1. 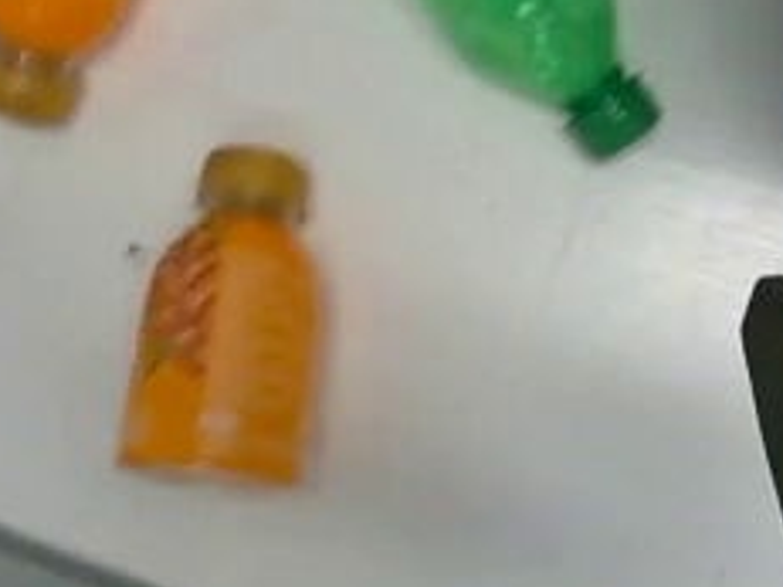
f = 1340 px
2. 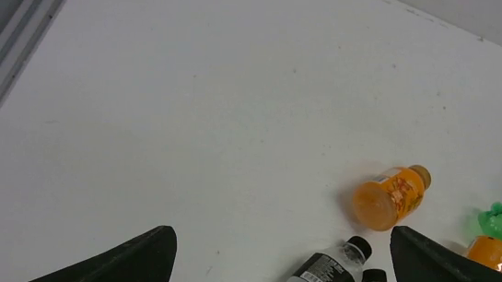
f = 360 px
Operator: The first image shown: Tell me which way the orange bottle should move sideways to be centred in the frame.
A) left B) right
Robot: B
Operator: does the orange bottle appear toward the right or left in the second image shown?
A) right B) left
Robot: A
